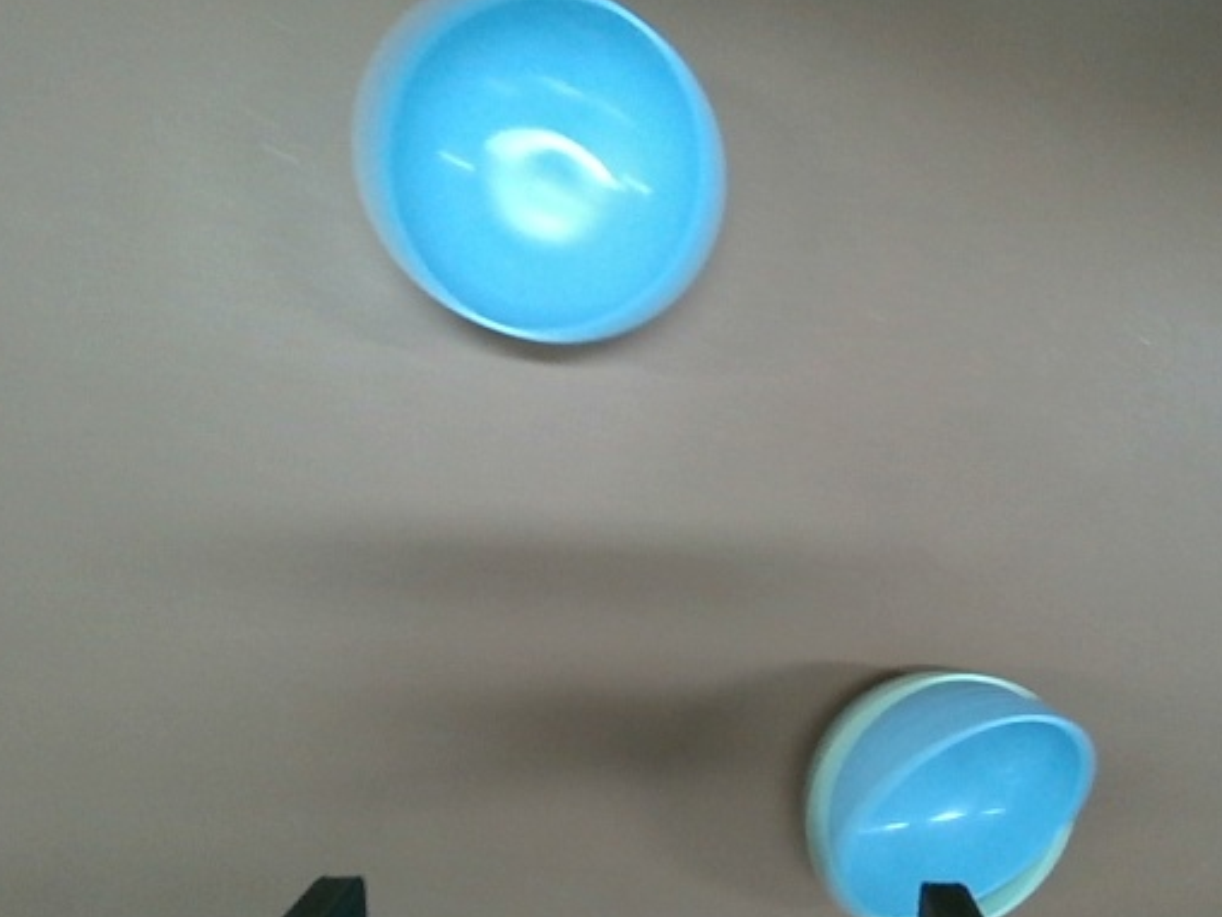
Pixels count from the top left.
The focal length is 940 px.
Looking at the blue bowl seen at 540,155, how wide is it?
~16.2 cm
